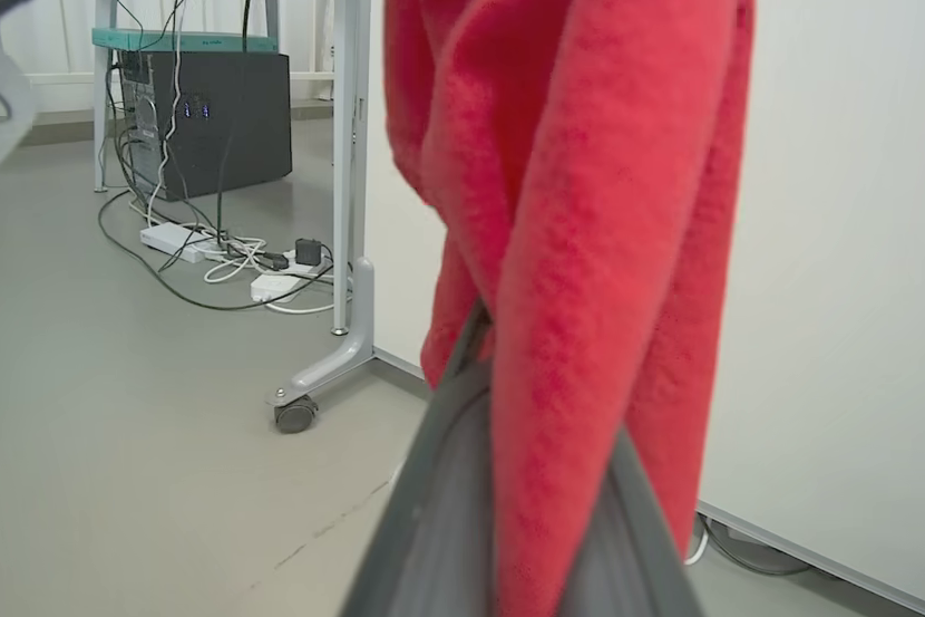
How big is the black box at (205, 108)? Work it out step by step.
Physical size ≈ 45.4 cm
Edge pixels: (204, 51), (208, 193)
Size in pixels = √((208 − 204)² + (193 − 51)²) = 142 px
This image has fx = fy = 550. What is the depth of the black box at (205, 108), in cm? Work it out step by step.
Distance = focal length × physical size / size in pixels = 550 × 45.4 / 142 = 175.8 cm
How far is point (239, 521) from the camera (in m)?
0.711
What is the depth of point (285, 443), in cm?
85.2
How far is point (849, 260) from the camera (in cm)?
57.4
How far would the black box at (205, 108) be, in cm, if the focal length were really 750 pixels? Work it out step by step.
Distance = focal length × physical size / size in pixels = 750 × 45.4 / 142 = 239.8 cm
